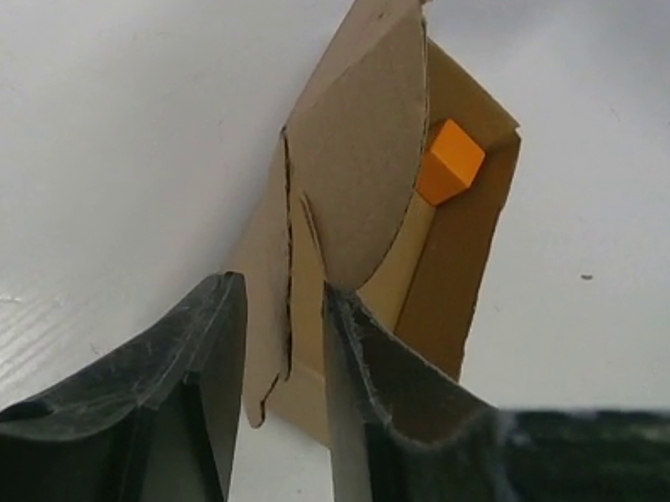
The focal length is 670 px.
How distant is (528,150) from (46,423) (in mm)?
381

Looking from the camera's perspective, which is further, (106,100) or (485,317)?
(485,317)

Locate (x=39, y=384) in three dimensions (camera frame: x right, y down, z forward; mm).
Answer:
(-115, 52, 252)

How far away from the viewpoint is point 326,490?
0.969ft

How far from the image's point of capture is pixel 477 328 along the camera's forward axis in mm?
355

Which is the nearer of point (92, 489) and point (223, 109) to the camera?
point (92, 489)

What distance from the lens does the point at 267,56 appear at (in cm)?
33.7

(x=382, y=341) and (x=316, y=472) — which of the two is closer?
(x=382, y=341)

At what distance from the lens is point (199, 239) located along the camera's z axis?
0.296 metres

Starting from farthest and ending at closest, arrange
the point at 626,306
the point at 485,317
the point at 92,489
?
the point at 626,306 → the point at 485,317 → the point at 92,489

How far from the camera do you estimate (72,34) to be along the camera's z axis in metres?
0.291

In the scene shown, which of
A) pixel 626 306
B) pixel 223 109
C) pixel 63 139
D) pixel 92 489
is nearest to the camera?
pixel 92 489

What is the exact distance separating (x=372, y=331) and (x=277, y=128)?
23.9cm

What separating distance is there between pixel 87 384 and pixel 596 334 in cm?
36.3

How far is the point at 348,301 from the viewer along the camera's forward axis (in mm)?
122

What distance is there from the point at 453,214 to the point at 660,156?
21.2 centimetres

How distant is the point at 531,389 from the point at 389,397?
0.304 meters

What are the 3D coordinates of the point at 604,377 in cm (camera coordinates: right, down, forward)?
(15.4, 7.2, 38.9)

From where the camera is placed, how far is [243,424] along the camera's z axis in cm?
28.5

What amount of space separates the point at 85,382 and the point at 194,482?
0.96 inches

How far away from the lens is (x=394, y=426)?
0.223 feet

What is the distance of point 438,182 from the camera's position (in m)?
0.339

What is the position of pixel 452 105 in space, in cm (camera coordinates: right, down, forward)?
(5.9, -7.5, 33.4)
